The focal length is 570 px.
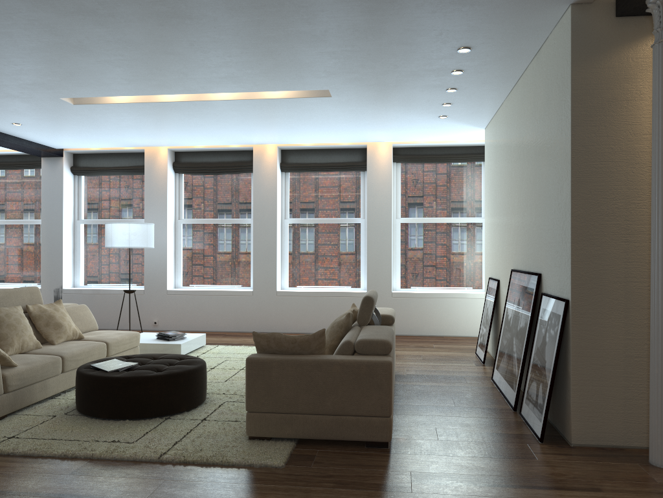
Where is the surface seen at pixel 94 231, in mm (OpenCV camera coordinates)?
(-4116, -298, 9960)

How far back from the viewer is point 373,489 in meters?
3.17

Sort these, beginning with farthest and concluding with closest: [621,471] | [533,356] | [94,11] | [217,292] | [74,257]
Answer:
[74,257]
[217,292]
[533,356]
[94,11]
[621,471]

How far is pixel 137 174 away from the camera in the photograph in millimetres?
9859

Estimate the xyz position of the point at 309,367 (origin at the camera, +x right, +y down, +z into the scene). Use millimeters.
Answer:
(-146, 797, 3873)

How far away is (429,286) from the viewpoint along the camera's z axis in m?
9.27

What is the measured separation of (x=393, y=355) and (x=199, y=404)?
1677 mm

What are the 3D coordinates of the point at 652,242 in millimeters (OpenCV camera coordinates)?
(1999, -38, 3577)

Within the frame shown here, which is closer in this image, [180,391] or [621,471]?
[621,471]

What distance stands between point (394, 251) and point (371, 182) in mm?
1198

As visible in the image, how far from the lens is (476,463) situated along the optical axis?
140 inches

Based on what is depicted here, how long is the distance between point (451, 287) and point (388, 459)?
5.81 m

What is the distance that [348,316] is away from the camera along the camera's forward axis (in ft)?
15.2

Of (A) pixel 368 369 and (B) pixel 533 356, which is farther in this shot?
(B) pixel 533 356

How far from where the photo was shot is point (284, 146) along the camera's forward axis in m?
9.26

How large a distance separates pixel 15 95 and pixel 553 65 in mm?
5460

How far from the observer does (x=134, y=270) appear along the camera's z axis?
32.4ft

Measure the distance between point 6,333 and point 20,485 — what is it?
223 cm

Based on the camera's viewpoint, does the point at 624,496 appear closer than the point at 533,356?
Yes

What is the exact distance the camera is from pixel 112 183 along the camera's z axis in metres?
9.97

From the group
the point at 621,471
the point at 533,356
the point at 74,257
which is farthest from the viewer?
the point at 74,257

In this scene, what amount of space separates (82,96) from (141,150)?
342cm

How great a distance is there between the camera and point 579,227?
3.89 m
